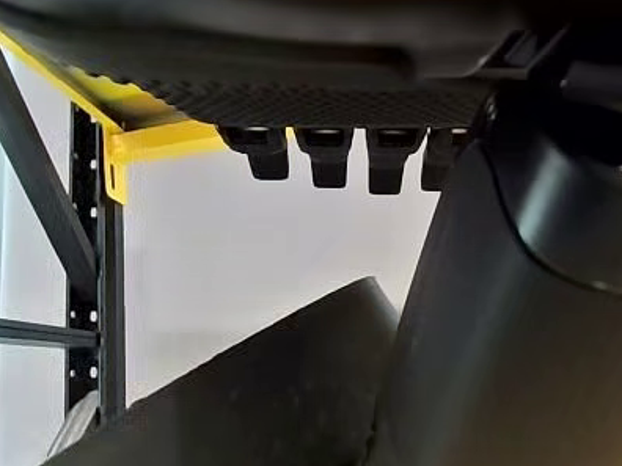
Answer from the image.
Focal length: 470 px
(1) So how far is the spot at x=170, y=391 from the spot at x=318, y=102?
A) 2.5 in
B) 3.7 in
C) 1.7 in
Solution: A
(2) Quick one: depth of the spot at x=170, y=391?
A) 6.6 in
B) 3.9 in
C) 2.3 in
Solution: B
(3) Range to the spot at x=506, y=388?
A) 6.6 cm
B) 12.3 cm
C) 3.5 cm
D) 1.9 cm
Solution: A
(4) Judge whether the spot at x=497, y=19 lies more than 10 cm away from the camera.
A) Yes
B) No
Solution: B
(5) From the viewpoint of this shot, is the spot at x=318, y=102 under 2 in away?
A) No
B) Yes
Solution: A
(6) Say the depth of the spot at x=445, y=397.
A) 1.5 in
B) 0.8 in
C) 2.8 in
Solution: C
